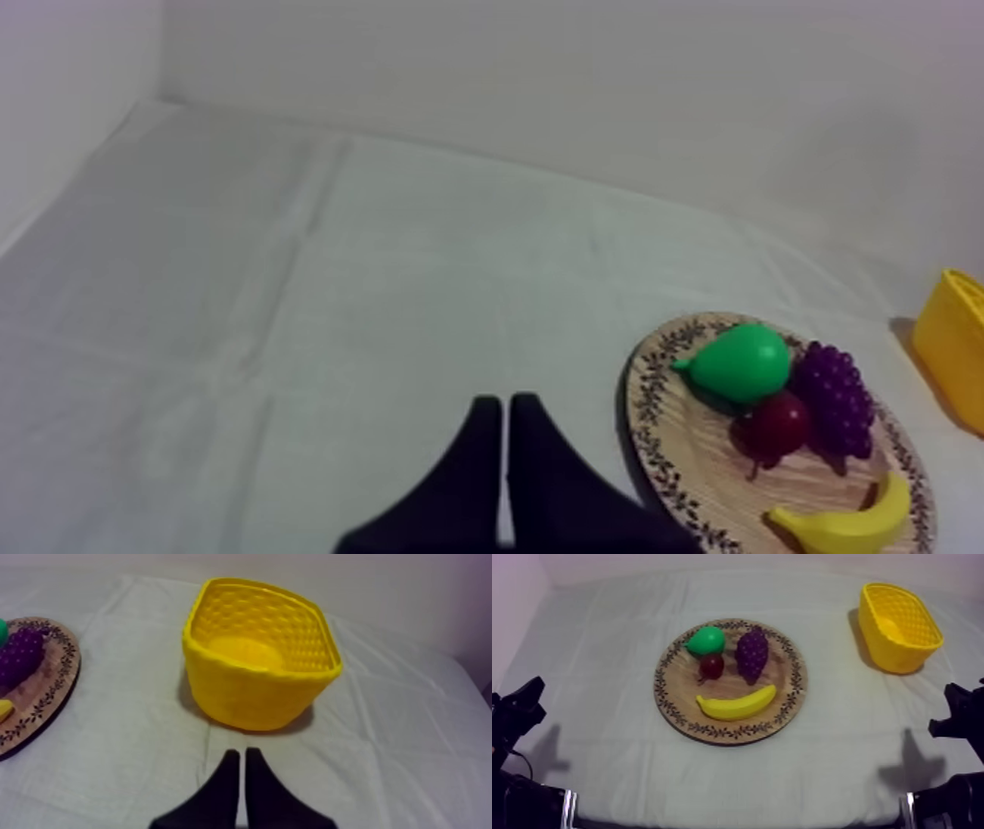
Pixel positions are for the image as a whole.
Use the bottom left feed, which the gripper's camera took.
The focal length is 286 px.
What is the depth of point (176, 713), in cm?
33.8
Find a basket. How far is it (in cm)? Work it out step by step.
Position in the image: (256, 693)
Endpoints: (183, 630), (329, 684)
Span in the image = √((329 − 183)² + (684 − 630)²) = 156 px
Physical span ≈ 16.2 cm
Distance = focal length × physical span ÷ span in the image = 286 × 16.2 ÷ 156 = 29.7 cm
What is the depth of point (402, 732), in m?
0.416
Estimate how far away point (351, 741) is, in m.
0.376
